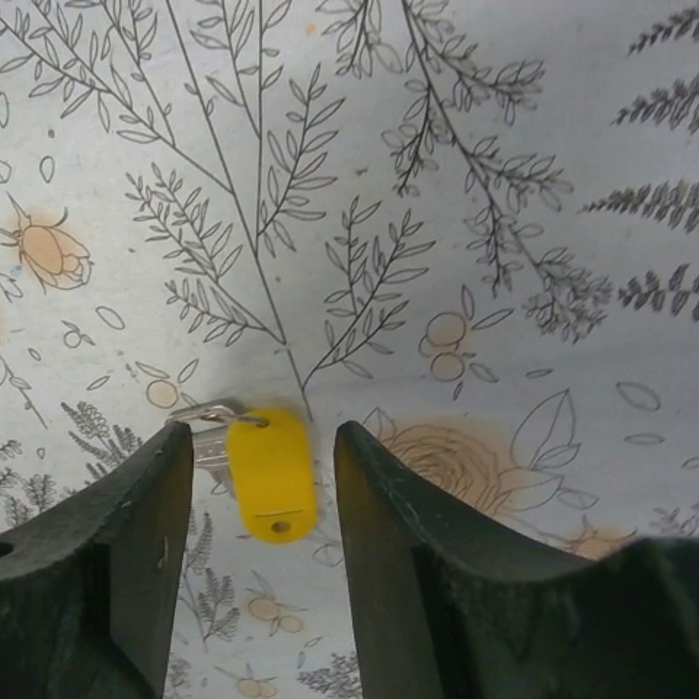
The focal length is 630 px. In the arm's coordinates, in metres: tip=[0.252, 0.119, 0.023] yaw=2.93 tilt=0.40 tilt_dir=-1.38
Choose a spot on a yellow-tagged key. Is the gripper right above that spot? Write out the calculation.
Yellow-tagged key: at (265, 447)
Spot straight below the gripper: (275, 387)
Error right in the image ≈ -0.002 m
Error up in the image ≈ -0.014 m
Image right, in the arm's axes = (cos(yaw), sin(yaw)) = (cos(2.93), sin(2.93)) = (-0.978, 0.210)
Image up, in the arm's axes = (-sin(yaw), cos(yaw)) = (-0.210, -0.978)
Move = error right × image right + error up × image up = -0.002 × (-0.978, 0.210) + (-0.014) × (-0.210, -0.978) = (0.005, 0.013) m
Goal = tip + move = (0.252, 0.119) + (0.005, 0.013) = (0.257, 0.132) m
Distance to move = √(0.005² + 0.013²) = 0.014 m
Lined up (within 0.02 m)? 0.014 < 0.02, so yes
